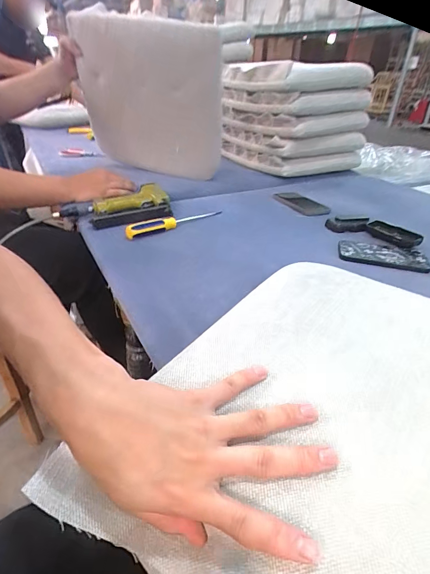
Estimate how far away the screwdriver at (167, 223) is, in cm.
75.7
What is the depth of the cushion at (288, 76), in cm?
107.1
